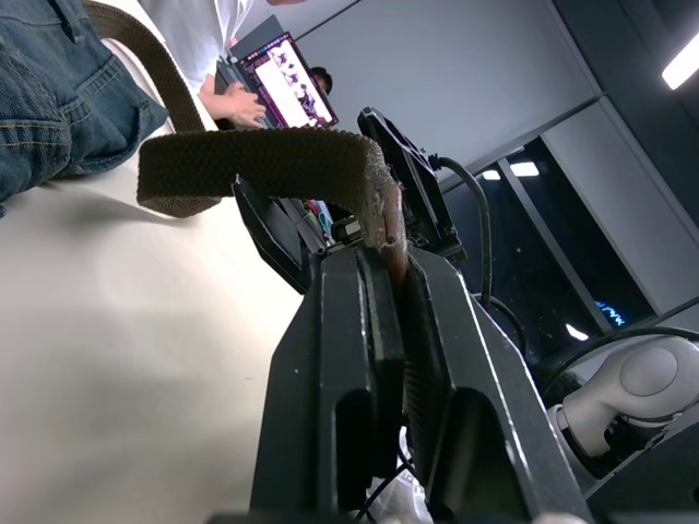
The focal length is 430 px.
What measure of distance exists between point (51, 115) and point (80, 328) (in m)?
0.098

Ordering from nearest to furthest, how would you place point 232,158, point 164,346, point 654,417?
point 232,158, point 164,346, point 654,417

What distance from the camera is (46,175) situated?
0.196 metres

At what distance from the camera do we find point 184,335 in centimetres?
24.9

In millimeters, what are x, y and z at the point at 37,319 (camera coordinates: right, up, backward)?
(-121, -22, -165)

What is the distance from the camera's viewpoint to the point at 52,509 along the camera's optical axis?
5.29 inches

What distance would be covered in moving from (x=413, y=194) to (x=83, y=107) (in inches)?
7.27

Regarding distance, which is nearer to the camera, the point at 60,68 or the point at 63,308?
the point at 63,308

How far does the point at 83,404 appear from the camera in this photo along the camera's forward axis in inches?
6.42

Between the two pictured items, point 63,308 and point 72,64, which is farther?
point 72,64

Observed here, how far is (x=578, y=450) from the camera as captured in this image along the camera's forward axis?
1.074ft

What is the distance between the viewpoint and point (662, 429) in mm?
270

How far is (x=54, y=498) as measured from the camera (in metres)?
0.136

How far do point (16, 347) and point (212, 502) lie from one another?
0.110m

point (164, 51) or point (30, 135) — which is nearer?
point (30, 135)

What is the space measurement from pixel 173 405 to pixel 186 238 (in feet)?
0.478

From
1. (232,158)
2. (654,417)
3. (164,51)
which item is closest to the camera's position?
(232,158)

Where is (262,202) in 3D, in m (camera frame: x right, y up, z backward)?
(-0.032, 0.022, -0.162)

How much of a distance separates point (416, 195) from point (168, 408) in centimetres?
17.0

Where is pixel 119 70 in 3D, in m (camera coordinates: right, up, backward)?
(-0.177, 0.149, -0.330)

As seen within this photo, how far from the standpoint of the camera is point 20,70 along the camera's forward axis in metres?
0.185

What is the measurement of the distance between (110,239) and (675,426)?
0.346m

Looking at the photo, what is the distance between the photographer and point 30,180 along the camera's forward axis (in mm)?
189
